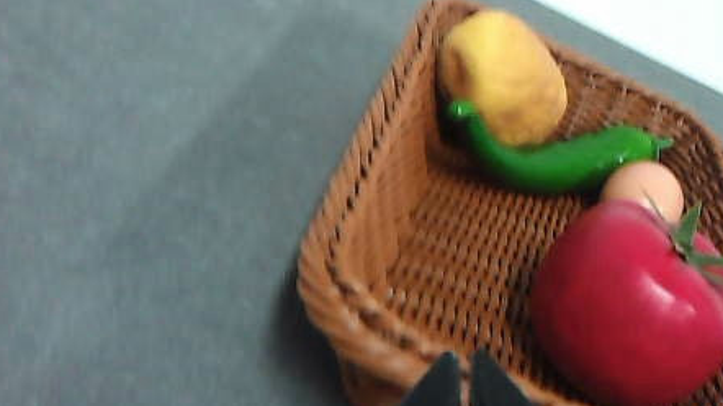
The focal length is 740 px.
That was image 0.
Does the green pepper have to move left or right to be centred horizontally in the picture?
left
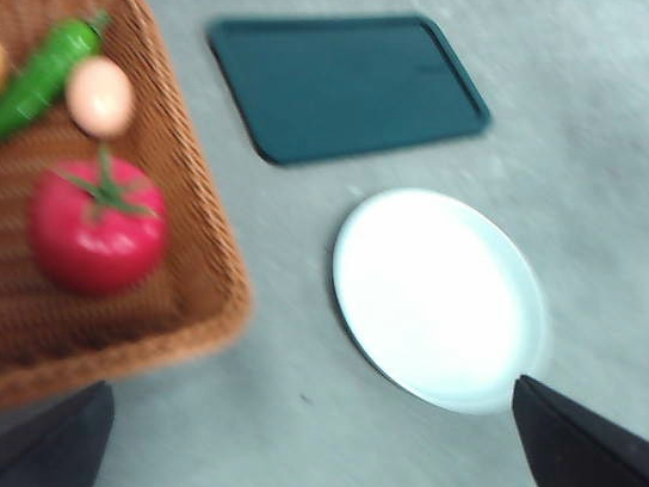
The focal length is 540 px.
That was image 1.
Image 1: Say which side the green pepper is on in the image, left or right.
left
